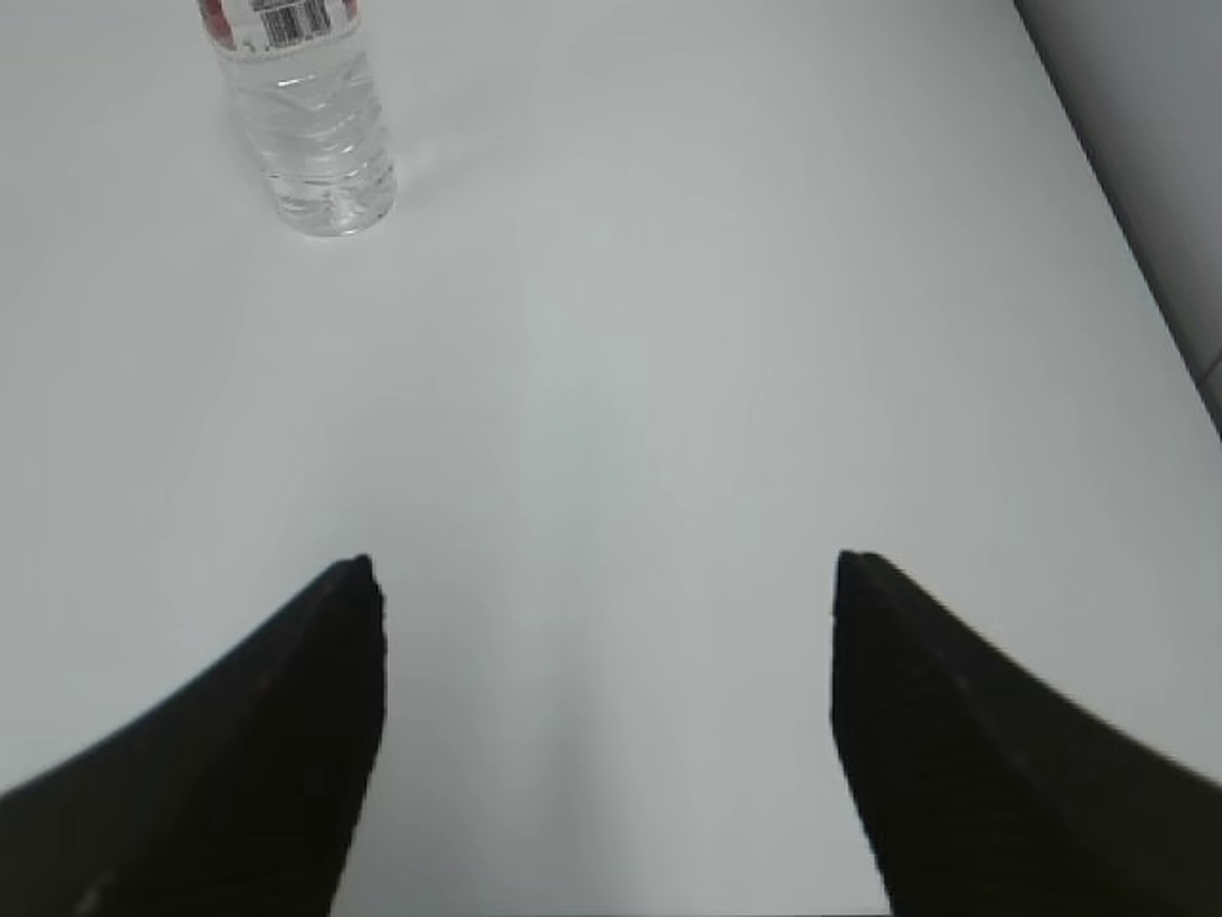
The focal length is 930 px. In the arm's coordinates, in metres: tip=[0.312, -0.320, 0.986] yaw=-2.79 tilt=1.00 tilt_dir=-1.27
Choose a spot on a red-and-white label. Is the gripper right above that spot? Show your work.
Red-and-white label: pixel (243, 27)
Spot straight below the gripper: (540, 872)
Offset right in the image ≈ -0.126 m
Offset up in the image ≈ 0.288 m
Image right, in the arm's axes = (cos(yaw), sin(yaw)) = (cos(-2.79), sin(-2.79)) = (-0.939, -0.344)
Image up, in the arm's axes = (-sin(yaw), cos(yaw)) = (0.344, -0.939)
Move = offset right · image right + offset up · image up = -0.126 · (-0.939, -0.344) + 0.288 · (0.344, -0.939) = (0.217, -0.227) m
Target = tip + move = (0.312, -0.320) + (0.217, -0.227) = (0.529, -0.547) m
Length of the move = √(0.217² + (-0.227)²) = 0.314 m
Lined up (within 0.02 m)? 0.314 ≥ 0.02, so no
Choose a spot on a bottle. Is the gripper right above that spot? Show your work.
Bottle: pixel (291, 56)
Spot straight below the gripper: (540, 872)
Offset right in the image ≈ -0.109 m
Offset up in the image ≈ 0.288 m
Image right, in the arm's axes = (cos(yaw), sin(yaw)) = (cos(-2.79), sin(-2.79)) = (-0.939, -0.344)
Image up, in the arm's axes = (-sin(yaw), cos(yaw)) = (0.344, -0.939)
Move = offset right · image right + offset up · image up = -0.109 · (-0.939, -0.344) + 0.288 · (0.344, -0.939) = (0.201, -0.233) m
Target = tip + move = (0.312, -0.320) + (0.201, -0.233) = (0.513, -0.553) m
Length of the move = √(0.201² + (-0.233)²) = 0.308 m
Lined up (within 0.02 m)? 0.308 ≥ 0.02, so no
